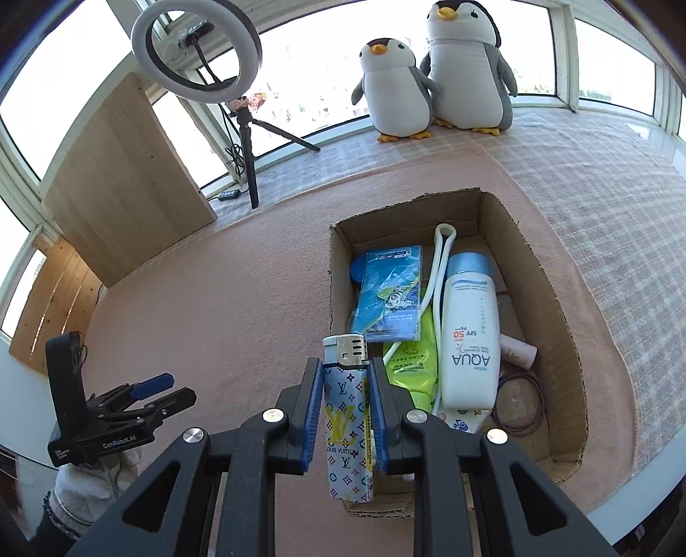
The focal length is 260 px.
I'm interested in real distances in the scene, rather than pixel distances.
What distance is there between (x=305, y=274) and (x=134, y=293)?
1.667ft

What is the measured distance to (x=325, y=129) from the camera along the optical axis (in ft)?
1.71

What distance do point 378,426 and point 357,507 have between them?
0.359ft

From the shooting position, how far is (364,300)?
23.5 centimetres

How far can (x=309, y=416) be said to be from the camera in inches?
3.20

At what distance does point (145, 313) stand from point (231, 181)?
36.9cm

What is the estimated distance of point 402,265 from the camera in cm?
24.3

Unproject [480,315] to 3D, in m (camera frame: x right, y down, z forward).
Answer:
(0.102, 0.013, 0.180)

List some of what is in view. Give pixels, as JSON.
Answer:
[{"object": "wooden board", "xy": [124, 184]}, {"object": "ring light", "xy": [196, 52]}, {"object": "checked sill cloth", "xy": [600, 181]}]

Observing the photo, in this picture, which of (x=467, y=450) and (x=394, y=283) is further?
(x=394, y=283)

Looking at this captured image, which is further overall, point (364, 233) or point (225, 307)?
point (225, 307)

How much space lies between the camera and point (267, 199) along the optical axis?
1.542ft

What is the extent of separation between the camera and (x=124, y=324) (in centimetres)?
46.0

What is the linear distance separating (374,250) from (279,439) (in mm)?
227

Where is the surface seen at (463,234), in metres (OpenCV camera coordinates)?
(0.132, -0.070, 0.268)

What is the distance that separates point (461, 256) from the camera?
0.23 m

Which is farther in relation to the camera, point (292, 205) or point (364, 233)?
point (292, 205)

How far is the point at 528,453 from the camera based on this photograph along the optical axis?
14.5cm
